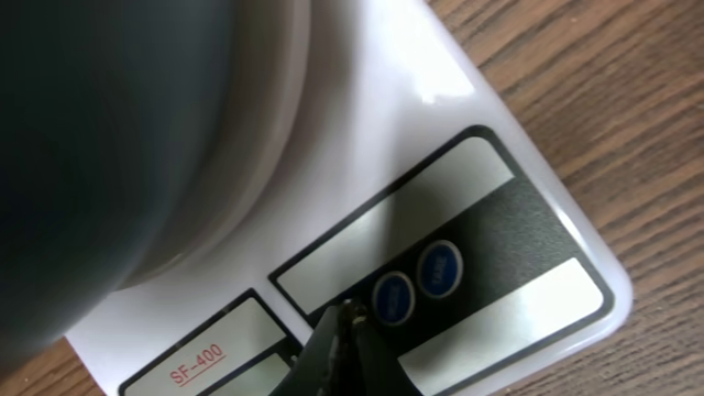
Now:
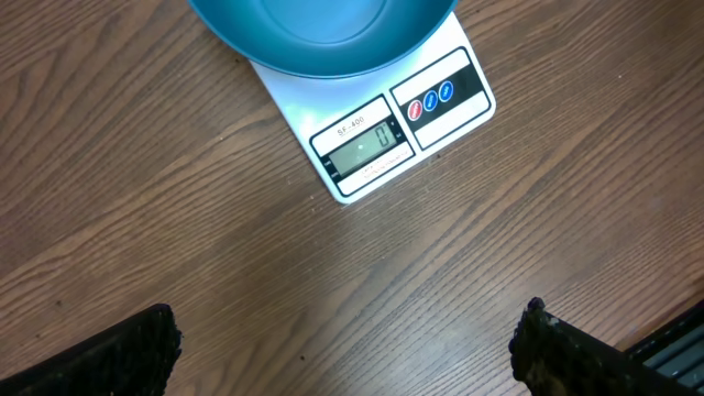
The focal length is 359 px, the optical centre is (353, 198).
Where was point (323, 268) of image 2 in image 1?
out of view
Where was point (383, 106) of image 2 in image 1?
[261, 317]
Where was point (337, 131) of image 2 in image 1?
[169, 374]
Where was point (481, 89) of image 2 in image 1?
[566, 252]
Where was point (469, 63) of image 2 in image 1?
[508, 175]
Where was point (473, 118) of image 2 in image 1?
[545, 340]
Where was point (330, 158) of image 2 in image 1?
out of view
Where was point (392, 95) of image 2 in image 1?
[278, 289]
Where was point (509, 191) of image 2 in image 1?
out of view
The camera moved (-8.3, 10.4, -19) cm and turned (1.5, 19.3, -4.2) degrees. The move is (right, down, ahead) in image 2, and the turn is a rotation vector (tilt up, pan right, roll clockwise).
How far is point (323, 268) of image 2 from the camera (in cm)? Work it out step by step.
In image 1: out of view, so can't triangulate
Depth by eye ~ 30.7 cm
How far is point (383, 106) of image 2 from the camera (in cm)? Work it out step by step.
In image 1: (261, 317)
Lens distortion: small
Without the rotation = (261, 317) rotated by (-1.5, -19.3, 4.2) degrees = (101, 336)
Parallax in x = 101 - 383 = -282 px
Pixels from centre = 101 - 353 = -252 px
Depth = (focal length * move right - pixels from centre * move ahead) / parallax = (359 * (-8.3) - (-252) * (-19)) / (-282) = (-2979.7 - 4788) / (-282) = -7767.7 / (-282) = 27.5 cm
